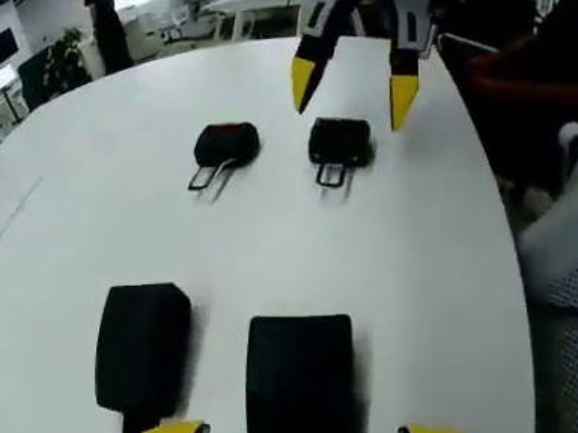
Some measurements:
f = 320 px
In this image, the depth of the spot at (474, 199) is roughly 222 millimetres.
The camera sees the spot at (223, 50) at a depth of 552 millimetres.
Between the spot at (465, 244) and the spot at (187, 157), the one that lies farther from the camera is the spot at (187, 157).
